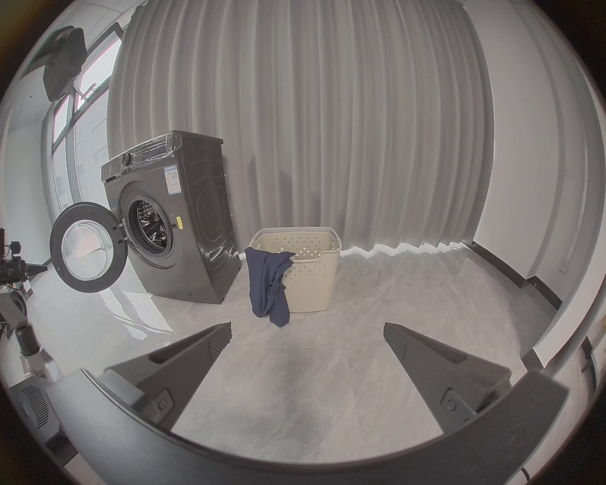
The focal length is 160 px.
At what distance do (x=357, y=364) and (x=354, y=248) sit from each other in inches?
35.76

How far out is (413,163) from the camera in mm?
936

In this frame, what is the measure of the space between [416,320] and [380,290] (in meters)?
0.267

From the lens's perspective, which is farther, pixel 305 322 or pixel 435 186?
pixel 435 186

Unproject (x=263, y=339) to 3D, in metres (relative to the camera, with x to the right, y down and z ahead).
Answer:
(-0.172, 0.421, 0.635)

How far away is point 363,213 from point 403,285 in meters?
0.566

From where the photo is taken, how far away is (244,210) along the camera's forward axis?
1.147 m

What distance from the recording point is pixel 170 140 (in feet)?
1.399

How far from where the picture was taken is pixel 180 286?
73.8 cm

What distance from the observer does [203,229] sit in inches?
26.03

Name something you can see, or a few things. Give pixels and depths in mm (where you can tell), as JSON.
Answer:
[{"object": "grey washing machine", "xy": [203, 209], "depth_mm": 659}, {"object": "beige laundry basket", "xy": [316, 271], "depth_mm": 654}, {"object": "tripod stand", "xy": [15, 297]}, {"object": "dark blue garment", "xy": [267, 284], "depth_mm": 612}]

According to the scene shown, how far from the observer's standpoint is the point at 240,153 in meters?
0.983

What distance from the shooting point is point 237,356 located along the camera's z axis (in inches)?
21.77

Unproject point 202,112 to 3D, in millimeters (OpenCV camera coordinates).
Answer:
(-661, -845, 789)

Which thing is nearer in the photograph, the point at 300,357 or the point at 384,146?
the point at 300,357

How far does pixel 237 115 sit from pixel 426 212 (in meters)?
1.552

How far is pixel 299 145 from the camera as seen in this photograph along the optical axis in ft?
3.033

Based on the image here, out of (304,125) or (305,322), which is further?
(304,125)
